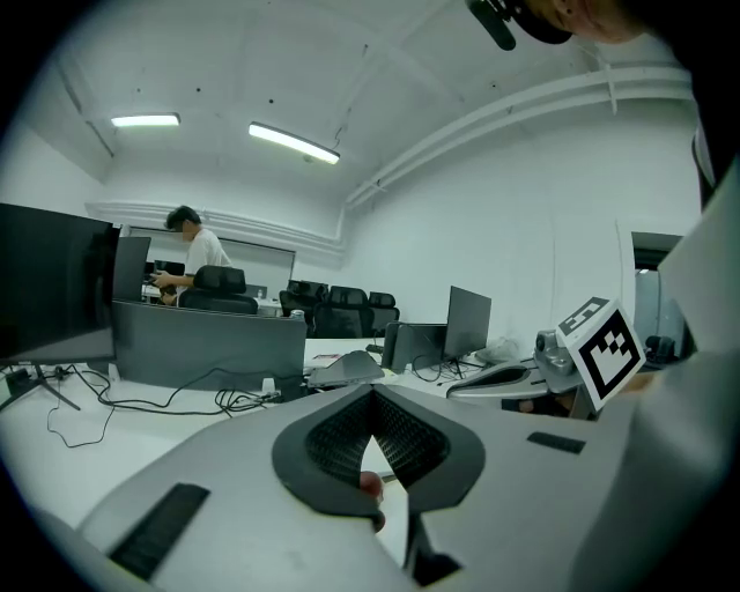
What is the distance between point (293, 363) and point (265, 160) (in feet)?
12.128

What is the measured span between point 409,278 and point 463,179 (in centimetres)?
134.2

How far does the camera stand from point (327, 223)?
326.8cm

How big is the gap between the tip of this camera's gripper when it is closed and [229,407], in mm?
531

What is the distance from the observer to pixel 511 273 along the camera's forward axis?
1216 mm

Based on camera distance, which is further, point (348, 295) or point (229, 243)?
point (229, 243)

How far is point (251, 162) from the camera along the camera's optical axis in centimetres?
239.5

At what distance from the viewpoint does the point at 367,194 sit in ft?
9.048

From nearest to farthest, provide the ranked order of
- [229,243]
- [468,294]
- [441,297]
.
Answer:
[468,294]
[441,297]
[229,243]

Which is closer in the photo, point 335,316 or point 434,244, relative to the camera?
point 335,316

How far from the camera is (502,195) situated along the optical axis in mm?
1267

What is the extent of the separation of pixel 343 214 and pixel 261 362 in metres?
3.332

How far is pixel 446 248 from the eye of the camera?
177.3cm

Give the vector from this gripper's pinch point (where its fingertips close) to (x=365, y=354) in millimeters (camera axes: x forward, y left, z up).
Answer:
(716, 24, -225)

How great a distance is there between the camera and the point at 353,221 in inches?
142.74

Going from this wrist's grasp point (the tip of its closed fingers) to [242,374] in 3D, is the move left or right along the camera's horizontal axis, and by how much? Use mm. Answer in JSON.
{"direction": "left", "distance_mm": 403}

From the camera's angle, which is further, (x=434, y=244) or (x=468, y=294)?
(x=434, y=244)

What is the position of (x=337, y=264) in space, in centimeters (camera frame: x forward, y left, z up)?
(385.8, 72.5, 75.3)

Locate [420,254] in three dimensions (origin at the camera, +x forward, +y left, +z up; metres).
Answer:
(2.079, -0.633, 0.528)

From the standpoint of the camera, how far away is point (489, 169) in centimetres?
134.5

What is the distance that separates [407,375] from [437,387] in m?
0.162

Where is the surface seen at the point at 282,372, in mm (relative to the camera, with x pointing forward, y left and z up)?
(518, 287, -251)

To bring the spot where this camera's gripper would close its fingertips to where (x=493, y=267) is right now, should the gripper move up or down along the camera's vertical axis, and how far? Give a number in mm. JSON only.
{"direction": "up", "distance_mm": 320}

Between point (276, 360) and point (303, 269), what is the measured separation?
3286 mm

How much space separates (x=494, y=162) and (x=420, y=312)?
6.092ft

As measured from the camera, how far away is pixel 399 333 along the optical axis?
76.3 centimetres

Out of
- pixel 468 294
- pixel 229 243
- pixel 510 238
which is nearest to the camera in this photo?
pixel 468 294
